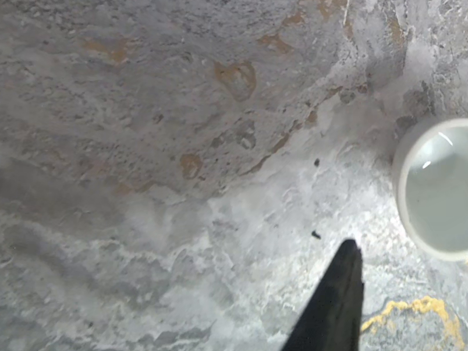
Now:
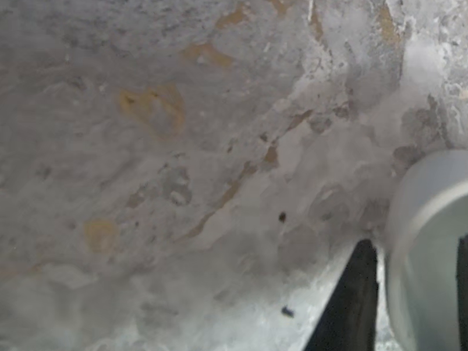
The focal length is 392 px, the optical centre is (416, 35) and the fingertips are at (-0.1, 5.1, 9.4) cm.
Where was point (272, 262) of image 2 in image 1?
[307, 196]
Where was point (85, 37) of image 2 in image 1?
[196, 26]
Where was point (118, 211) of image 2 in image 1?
[205, 149]
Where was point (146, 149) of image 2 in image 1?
[228, 106]
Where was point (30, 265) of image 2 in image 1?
[141, 185]
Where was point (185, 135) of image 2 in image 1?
[255, 98]
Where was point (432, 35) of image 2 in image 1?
[426, 39]
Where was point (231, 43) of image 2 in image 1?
[291, 36]
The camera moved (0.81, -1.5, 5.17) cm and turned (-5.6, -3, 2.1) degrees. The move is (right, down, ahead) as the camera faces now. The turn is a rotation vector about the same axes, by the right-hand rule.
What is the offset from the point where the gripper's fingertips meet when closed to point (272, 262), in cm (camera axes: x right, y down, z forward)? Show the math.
Same point in image 1: (307, 196)
Lens distortion: small
With the camera's turn undone = (307, 196) rotated by (5.6, 3, -2.1) degrees = (337, 154)
Parallax in y = 154 - 262 = -108 px
Pixels from centre = 154 - 35 = 119 px
Depth = (focal length * move down - pixels from centre * move ahead) / parallax = (392 * (-1.5) - 119 * 5.17) / (-108) = (-588 - 615.23) / (-108) = -1203.23 / (-108) = 11.1 cm
Right of the camera ~ -4.1 cm
Down from the camera ~ 6.0 cm
From the fingertips = (right, down, depth) - fingertips = (-4.1, 6.0, 11.1) - (-0.1, 5.1, 9.4) = (-4.0, 0.9, 1.7) cm
Between the fingers? maybe
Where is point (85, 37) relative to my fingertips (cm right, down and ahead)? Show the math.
Same point in image 1: (196, 26)
Lens distortion: small
With the camera's turn undone = (196, 26) rotated by (5.6, 3, -2.1) degrees = (220, -4)
Parallax in x = 220 - 85 = 135 px
Pixels from centre = 220 - 416 = -196 px
Depth = (focal length * move right - pixels from centre * move ahead) / parallax = (392 * 0.81 - (-196) * 5.17) / 135 = (317.52 - (-1013.32)) / 135 = 1330.84 / 135 = 9.9 cm
Right of the camera = (x - centre x) * depth / focal length = (85 - 416) * 9.9 / 392 = -8.4 cm
Down from the camera = (y - centre y) * depth / focal length = (37 - 35) * 9.9 / 392 = 0.1 cm
From the fingertips = (right, down, depth) - fingertips = (-8.4, 0.1, 9.9) - (-0.1, 5.1, 9.4) = (-8.3, -5.0, 0.5) cm
Between the fingers? no
